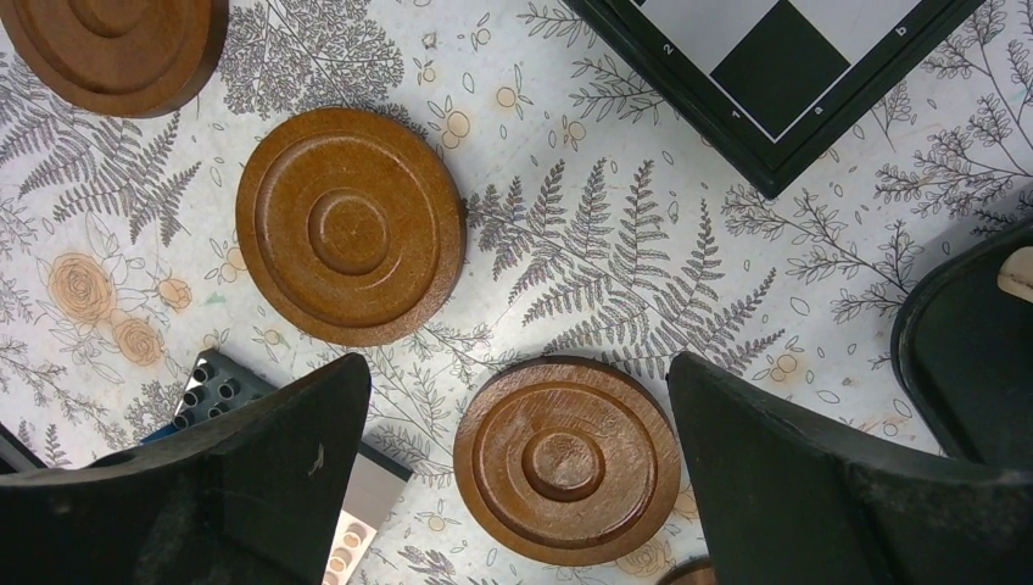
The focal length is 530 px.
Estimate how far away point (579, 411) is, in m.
0.247
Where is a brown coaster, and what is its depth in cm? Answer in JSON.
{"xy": [350, 218], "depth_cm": 24.3}
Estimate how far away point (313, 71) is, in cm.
23.7
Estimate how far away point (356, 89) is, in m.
0.236
